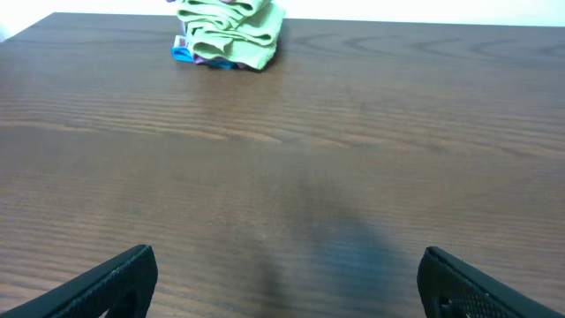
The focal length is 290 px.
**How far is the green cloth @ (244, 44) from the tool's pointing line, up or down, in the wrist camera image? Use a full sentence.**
The vertical component of the green cloth @ (244, 44)'s offset from the gripper axis, in the wrist image, is 41 millimetres up.

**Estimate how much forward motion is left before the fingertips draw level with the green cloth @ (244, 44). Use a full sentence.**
The green cloth @ (244, 44) lies ahead of the gripper tips, along the gripper axis, by 354 millimetres.

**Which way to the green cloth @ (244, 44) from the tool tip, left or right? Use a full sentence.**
To line up with the green cloth @ (244, 44), the gripper must shift left.

